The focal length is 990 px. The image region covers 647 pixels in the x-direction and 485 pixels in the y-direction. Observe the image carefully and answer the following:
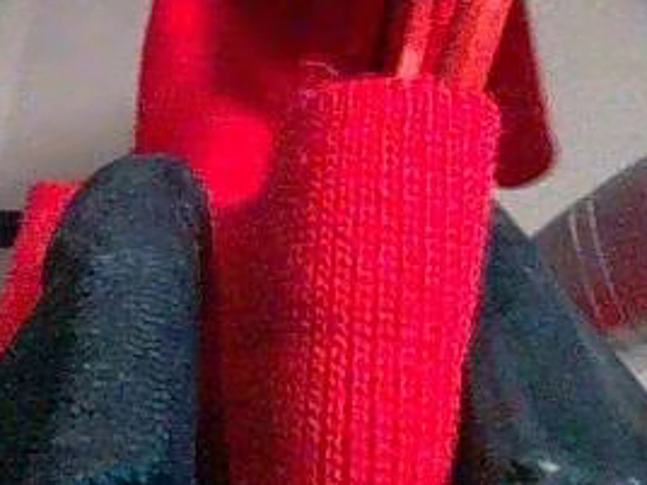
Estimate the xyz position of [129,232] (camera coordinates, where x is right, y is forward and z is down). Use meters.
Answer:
(-0.015, 0.074, -0.001)

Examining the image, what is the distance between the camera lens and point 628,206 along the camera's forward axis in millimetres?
478

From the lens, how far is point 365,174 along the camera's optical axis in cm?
6.4

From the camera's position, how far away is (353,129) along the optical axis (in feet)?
0.213

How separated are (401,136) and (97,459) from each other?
1.08 inches

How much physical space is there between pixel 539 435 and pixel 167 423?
2.2 centimetres

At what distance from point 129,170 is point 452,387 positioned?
38 millimetres

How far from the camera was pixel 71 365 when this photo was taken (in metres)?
0.062

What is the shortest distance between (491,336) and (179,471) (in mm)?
23

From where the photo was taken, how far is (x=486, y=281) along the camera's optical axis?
7.5cm

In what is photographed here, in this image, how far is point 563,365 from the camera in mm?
67

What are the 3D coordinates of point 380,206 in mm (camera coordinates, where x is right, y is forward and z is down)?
(3, 63, -2)

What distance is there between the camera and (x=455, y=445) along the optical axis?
0.209 ft

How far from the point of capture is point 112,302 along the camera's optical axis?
0.067m

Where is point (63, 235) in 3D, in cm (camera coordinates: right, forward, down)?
(-2.1, 7.7, 0.0)

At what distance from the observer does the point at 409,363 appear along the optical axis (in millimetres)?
62
